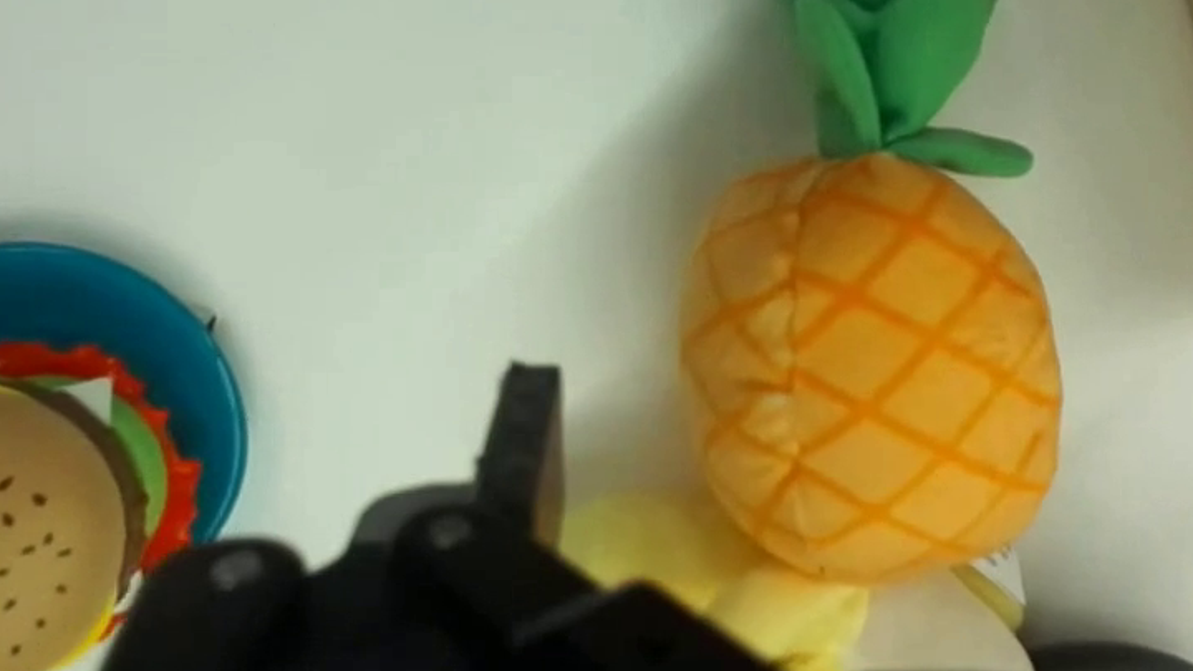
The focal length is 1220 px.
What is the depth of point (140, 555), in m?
0.29
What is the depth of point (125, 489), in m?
0.28
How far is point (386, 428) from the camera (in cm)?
32.9
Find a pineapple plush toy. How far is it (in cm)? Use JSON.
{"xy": [869, 353], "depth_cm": 24.3}
